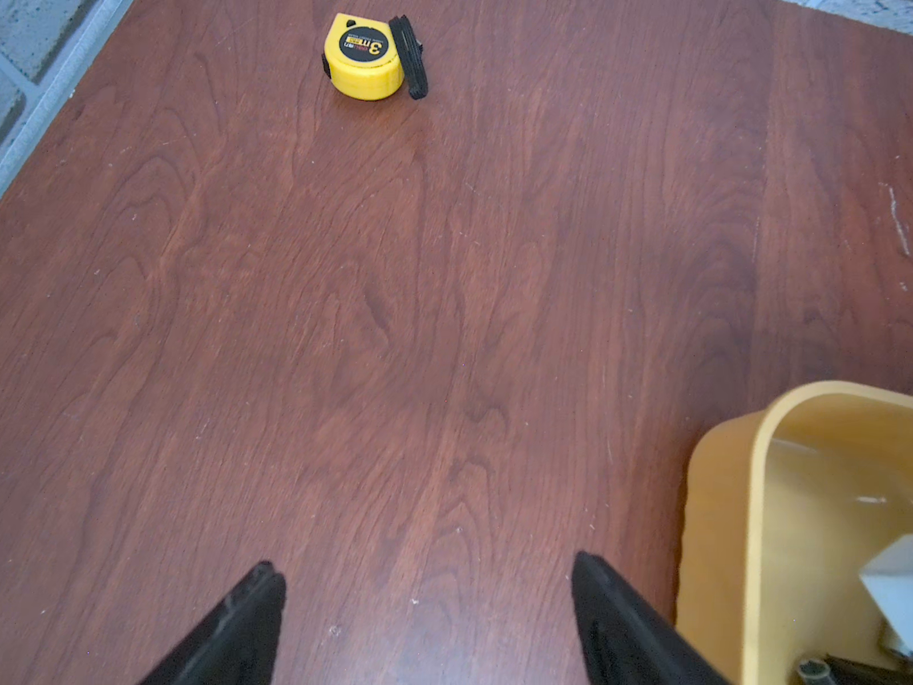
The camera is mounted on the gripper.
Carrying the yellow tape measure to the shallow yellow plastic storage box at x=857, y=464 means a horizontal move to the right in the frame.
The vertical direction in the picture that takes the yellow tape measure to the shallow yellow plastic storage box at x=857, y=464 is down.
